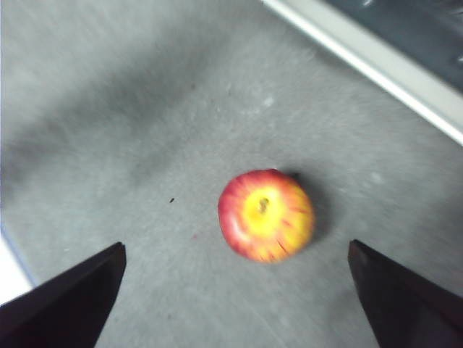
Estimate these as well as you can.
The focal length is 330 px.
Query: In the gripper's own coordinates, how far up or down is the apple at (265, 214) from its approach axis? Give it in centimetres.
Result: 4.1 cm down.
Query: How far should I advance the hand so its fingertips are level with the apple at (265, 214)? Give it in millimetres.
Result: Approximately 104 mm.
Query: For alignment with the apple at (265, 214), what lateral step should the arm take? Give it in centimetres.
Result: 2.0 cm right.
